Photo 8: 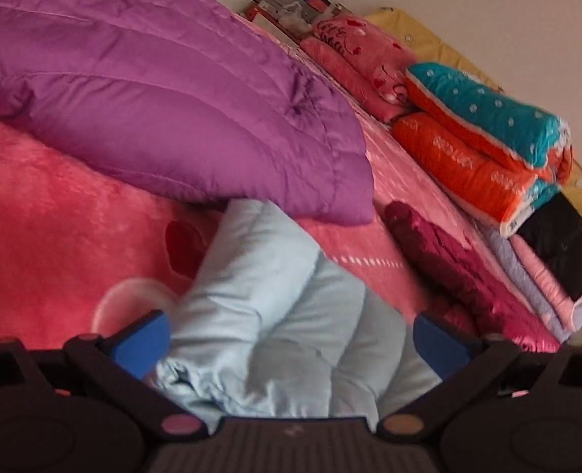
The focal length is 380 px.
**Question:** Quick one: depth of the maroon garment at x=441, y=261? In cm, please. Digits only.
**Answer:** 49.3

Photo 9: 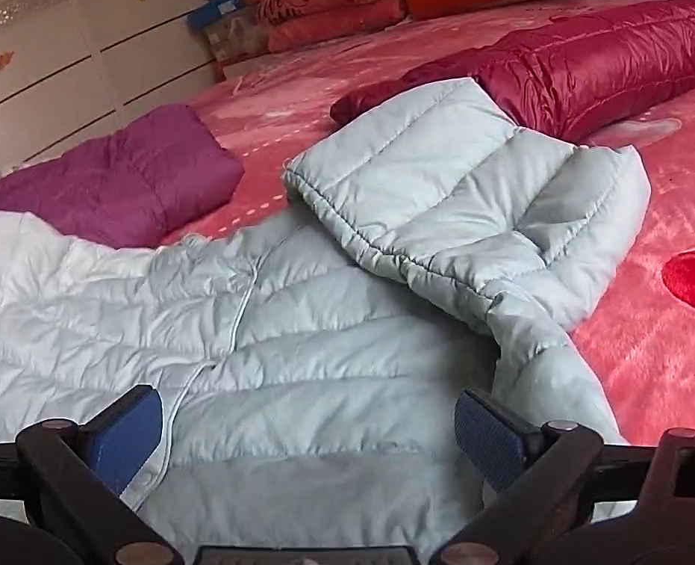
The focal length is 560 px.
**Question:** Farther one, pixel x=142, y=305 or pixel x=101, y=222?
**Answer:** pixel x=101, y=222

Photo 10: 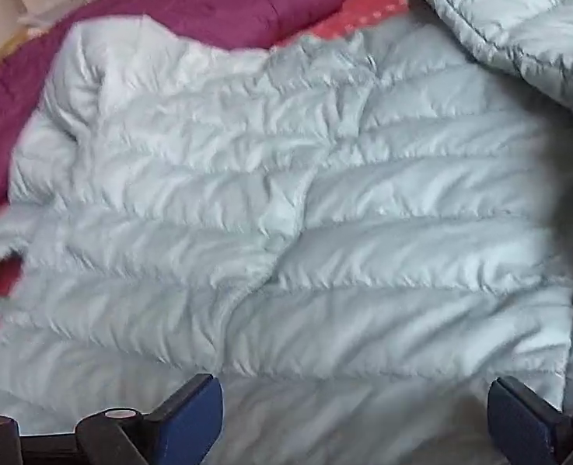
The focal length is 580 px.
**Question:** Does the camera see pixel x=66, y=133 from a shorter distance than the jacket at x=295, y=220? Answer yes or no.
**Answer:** No.

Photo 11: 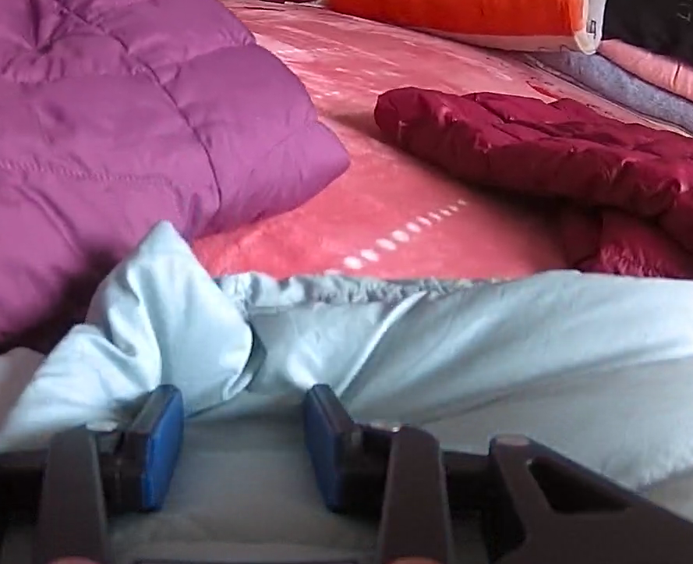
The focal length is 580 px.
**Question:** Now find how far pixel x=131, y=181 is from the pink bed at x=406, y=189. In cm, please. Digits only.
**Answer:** 22.3

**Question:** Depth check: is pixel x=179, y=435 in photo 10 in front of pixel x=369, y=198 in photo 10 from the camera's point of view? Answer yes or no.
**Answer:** Yes.

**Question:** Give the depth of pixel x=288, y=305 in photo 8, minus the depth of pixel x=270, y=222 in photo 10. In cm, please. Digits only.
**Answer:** -5.8

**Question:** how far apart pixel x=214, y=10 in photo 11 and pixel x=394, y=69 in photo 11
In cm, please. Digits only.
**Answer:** 46.5

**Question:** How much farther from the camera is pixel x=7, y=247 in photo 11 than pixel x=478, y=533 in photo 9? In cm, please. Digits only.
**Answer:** 7.5

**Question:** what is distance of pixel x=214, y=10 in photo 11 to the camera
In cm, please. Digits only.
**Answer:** 27.3

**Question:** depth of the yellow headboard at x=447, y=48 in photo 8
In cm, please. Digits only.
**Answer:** 164.0

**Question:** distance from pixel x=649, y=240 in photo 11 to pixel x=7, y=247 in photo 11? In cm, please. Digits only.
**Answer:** 30.2

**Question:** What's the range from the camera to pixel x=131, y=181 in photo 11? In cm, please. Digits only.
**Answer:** 17.7

